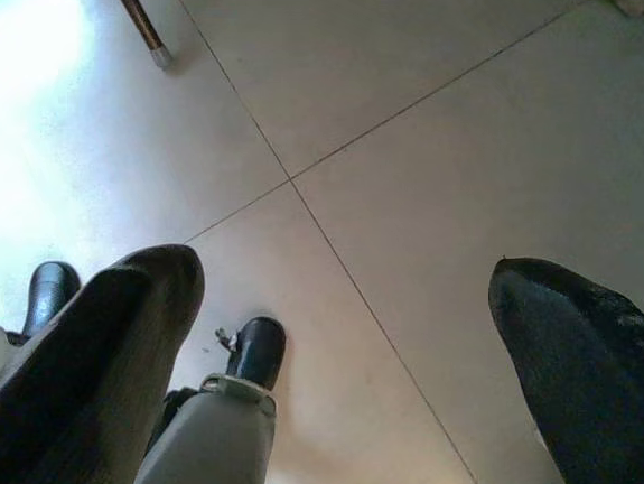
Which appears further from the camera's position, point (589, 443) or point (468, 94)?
point (468, 94)

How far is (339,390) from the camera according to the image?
0.64 metres

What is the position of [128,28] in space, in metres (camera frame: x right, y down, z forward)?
(-0.282, -0.310, 0.640)

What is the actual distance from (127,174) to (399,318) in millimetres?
440

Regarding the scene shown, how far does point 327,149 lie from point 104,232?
0.34 m

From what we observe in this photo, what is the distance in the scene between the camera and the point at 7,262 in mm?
631

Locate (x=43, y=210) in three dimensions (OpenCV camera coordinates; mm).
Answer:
(-399, -46, 633)

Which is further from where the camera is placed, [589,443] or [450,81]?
[450,81]

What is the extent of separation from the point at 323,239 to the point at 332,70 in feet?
0.81

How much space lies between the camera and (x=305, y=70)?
2.132 feet

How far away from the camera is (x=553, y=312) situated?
0.254ft

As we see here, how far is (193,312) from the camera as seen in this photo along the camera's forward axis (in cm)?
9.9

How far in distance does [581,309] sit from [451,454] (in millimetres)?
658

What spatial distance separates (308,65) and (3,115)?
0.45 m

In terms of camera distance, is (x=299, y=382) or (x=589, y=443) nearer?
(x=589, y=443)

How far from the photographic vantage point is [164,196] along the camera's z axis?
0.64 meters

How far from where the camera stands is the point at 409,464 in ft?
2.11

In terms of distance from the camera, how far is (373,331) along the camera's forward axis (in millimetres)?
645

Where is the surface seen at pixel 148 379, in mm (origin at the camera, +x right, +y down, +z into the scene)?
(-29, 23, 75)

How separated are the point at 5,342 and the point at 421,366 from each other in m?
0.50

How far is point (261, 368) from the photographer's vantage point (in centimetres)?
60.3
